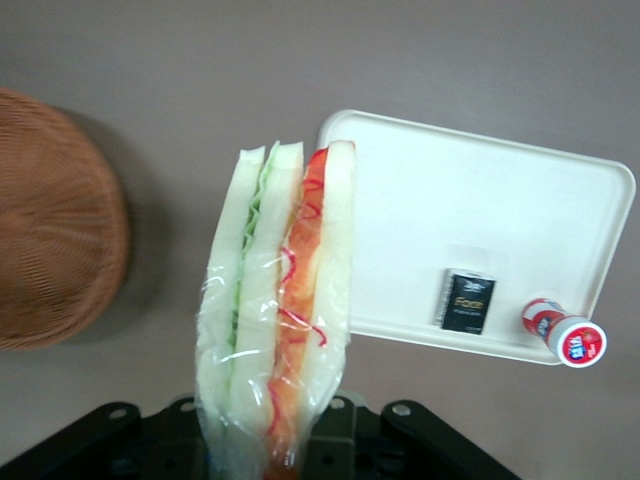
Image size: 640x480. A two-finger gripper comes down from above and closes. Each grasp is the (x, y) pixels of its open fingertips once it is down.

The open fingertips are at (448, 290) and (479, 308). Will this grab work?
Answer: No

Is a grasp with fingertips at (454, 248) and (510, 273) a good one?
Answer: No

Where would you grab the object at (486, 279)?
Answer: [[435, 297], [492, 304]]

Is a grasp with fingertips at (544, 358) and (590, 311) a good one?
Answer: Yes

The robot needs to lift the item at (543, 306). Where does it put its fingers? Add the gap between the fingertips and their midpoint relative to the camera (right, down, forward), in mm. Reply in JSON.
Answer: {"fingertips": [[543, 357], [587, 309]], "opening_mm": 74, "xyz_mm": [281, 103, 446]}

